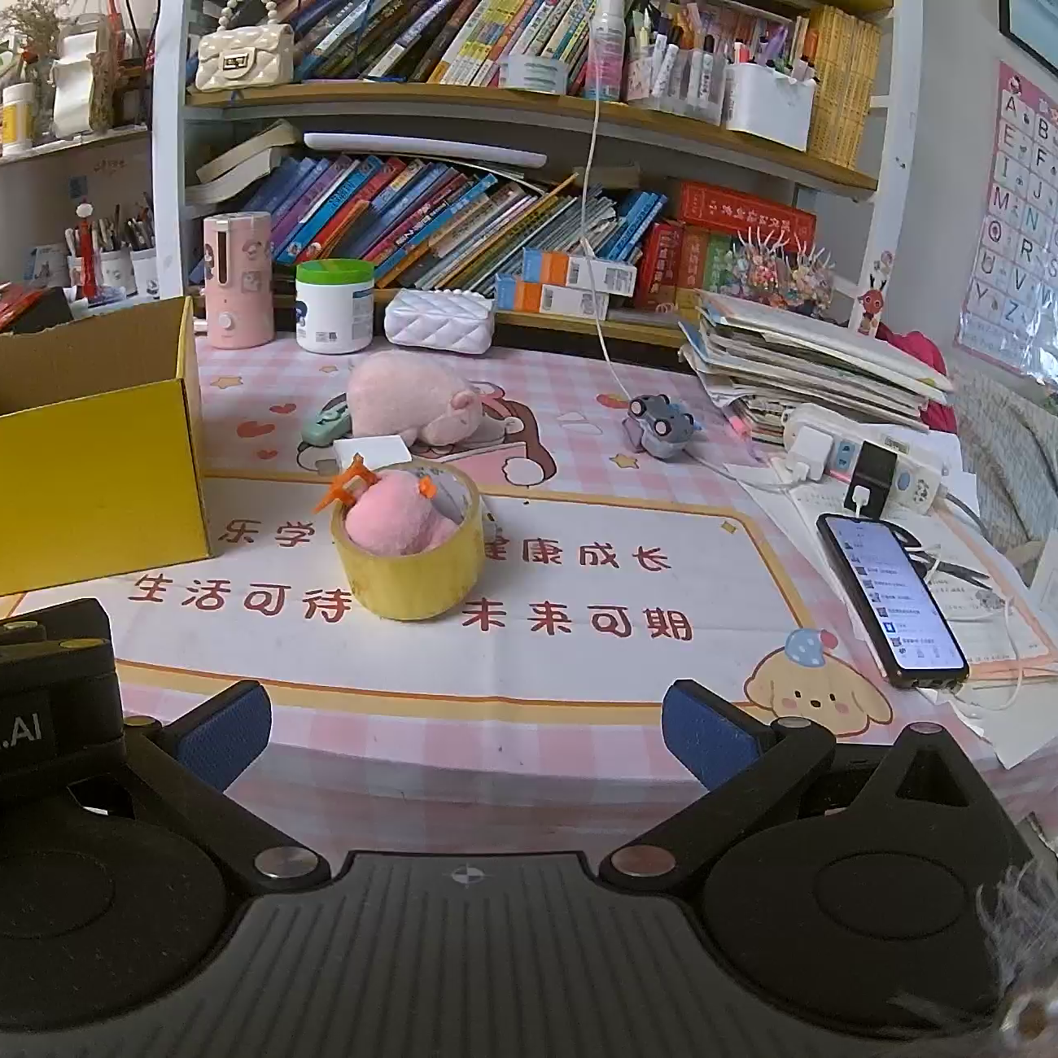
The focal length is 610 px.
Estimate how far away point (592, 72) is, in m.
0.58
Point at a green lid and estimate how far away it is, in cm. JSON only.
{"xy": [343, 269], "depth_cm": 64.4}
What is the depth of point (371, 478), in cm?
33.6
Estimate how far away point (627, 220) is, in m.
0.73
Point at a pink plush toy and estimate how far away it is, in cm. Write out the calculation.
Position in the image: (405, 395)
Edges: (347, 396), (480, 400)
Span in pixels = √((480 - 347)² + (400 - 396)²) = 133 px
Real span ≈ 10.5 cm
Depth = focal length × real span / span in pixels = 610 × 10.5 / 133 = 48.2 cm
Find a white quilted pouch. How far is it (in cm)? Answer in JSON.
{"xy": [455, 321], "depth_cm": 66.2}
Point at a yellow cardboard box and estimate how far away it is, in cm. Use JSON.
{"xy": [30, 461], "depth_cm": 27.1}
